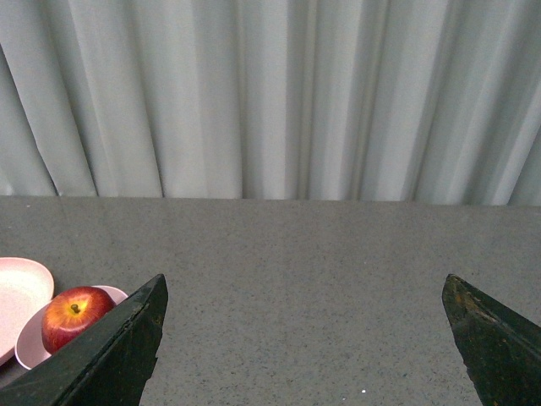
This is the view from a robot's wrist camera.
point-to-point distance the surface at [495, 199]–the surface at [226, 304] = 63.2 cm
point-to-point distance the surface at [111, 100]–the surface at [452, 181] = 70.8 cm
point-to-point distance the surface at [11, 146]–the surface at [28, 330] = 45.6 cm
